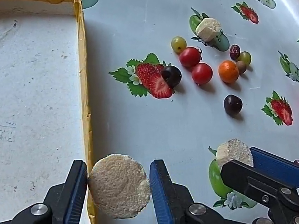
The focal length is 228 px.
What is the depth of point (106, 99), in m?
0.261
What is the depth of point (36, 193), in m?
0.190
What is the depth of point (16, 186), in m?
0.188
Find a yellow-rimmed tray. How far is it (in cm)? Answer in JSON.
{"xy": [84, 72], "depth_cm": 22.3}
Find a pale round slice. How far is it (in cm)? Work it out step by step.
Pixel: (119, 185)
Endpoints: (93, 200), (145, 173)
Apparent size = sqrt((145 - 93)^2 + (200 - 173)^2) = 59 px
True size ≈ 3.2 cm
Distance = focal length * true size / apparent size = 228 * 3.2 / 59 = 12.4 cm
